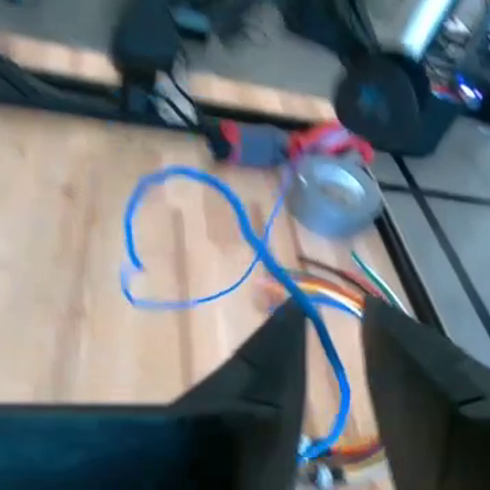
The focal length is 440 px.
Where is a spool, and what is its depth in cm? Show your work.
Location: (332, 198)
Endpoints: (287, 196), (380, 196)
Size in pixels = 380 - 287 = 93 px
Real size ≈ 14.1 cm
Depth = focal length · real size / size in pixels = 440 · 14.1 / 93 = 66.7 cm
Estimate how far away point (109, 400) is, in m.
0.394
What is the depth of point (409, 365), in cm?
7.3
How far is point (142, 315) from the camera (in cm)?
45.9
